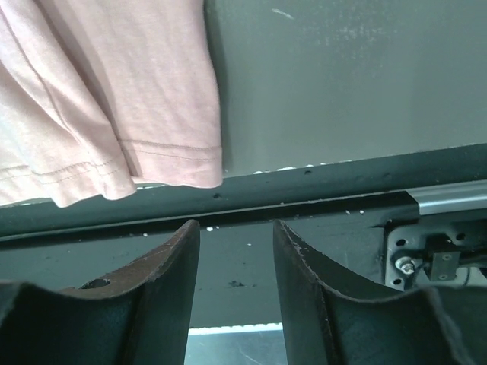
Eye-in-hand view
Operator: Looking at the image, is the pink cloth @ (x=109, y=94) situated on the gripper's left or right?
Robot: Left.
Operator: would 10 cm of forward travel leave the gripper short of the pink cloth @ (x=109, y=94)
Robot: No.
